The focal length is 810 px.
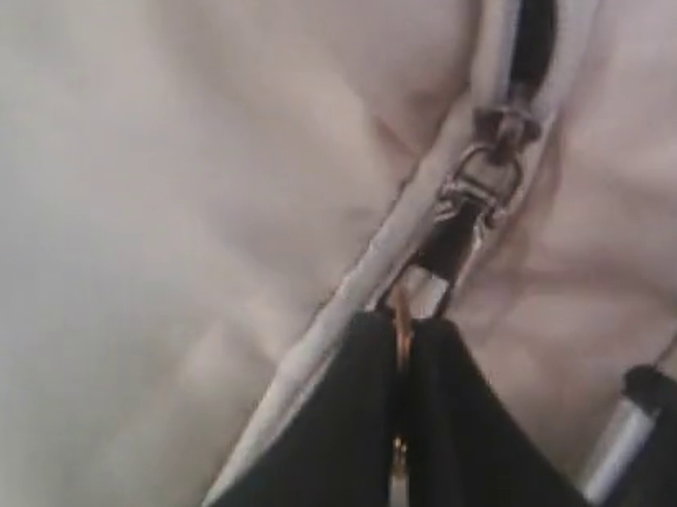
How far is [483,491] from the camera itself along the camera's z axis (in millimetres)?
77

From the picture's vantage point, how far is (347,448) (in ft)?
0.28

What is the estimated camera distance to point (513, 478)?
0.260 feet

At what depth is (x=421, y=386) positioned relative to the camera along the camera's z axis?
9.8cm

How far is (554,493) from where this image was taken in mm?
77

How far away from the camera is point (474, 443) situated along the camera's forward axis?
0.280ft

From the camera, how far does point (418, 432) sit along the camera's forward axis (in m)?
0.10

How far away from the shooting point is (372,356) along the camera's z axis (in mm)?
103
